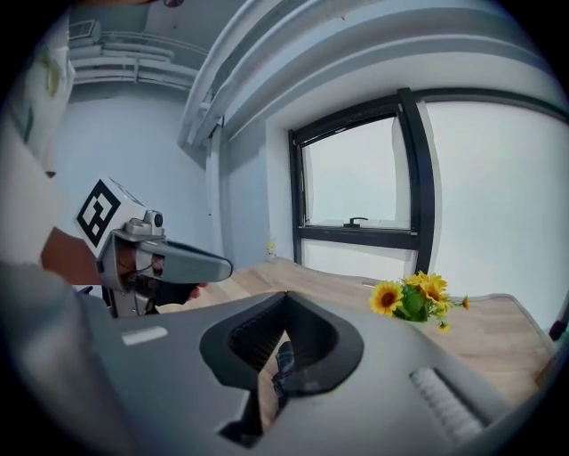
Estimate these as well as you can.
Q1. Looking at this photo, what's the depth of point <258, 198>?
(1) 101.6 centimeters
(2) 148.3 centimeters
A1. (1) 101.6 centimeters

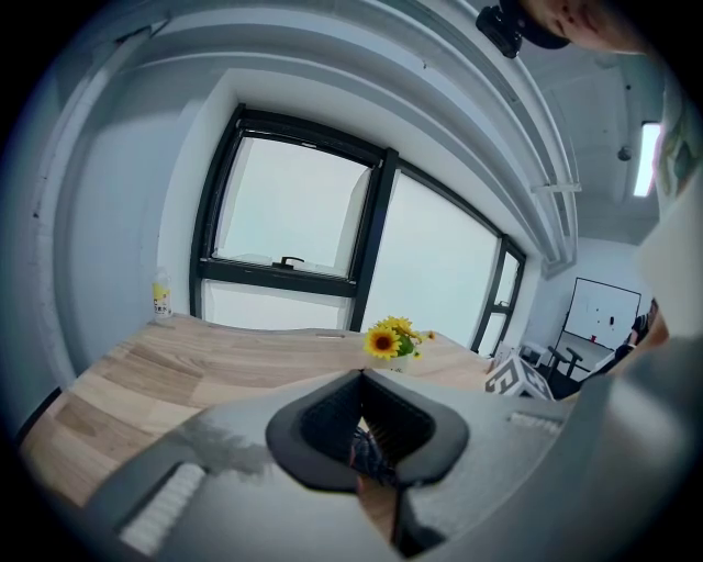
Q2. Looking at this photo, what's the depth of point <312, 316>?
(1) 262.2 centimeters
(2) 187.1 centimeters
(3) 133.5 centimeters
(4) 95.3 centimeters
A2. (4) 95.3 centimeters

